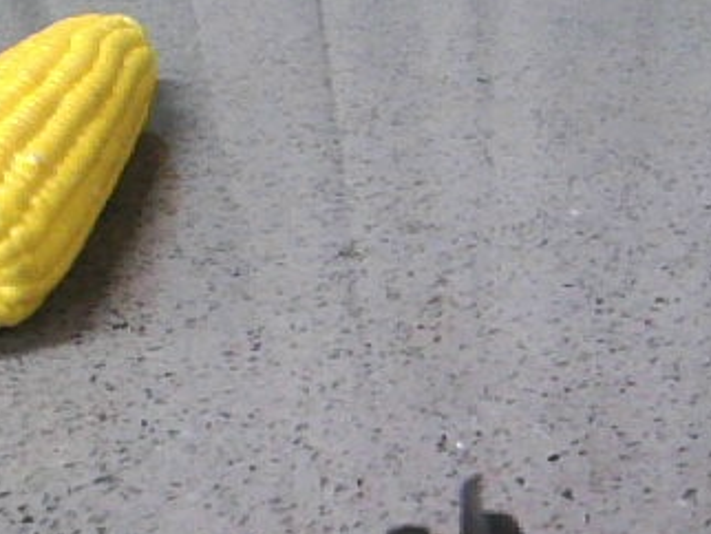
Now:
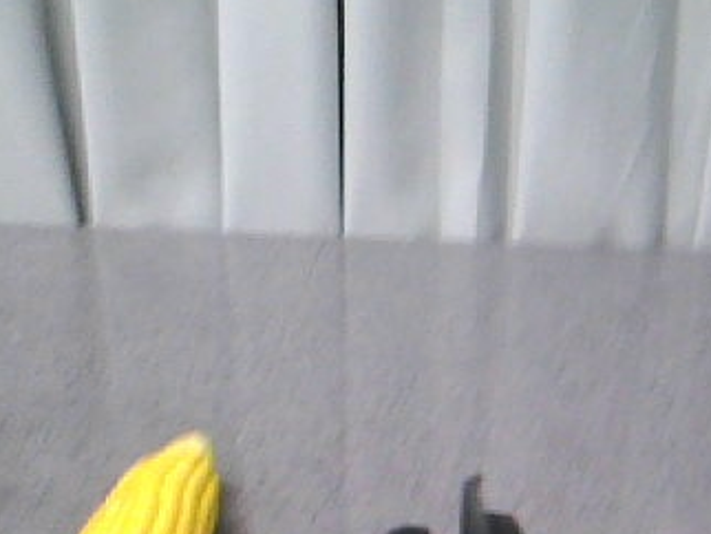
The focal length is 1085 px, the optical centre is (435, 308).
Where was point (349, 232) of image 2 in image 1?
out of view
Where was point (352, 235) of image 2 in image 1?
out of view
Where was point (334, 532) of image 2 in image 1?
[304, 109]
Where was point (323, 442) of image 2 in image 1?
[289, 42]
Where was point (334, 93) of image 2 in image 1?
out of view
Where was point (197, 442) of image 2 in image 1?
[127, 17]
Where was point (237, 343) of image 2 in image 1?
out of view
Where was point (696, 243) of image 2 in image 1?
out of view
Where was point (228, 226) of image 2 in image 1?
out of view
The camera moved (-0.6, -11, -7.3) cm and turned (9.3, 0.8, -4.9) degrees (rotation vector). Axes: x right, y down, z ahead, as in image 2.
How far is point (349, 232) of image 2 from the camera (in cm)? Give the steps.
Same point in image 1: out of view, so can't triangulate
Estimated depth ≈ 83.9 cm
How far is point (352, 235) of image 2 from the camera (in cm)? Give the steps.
Same point in image 1: out of view, so can't triangulate
Estimated depth ≈ 83.9 cm
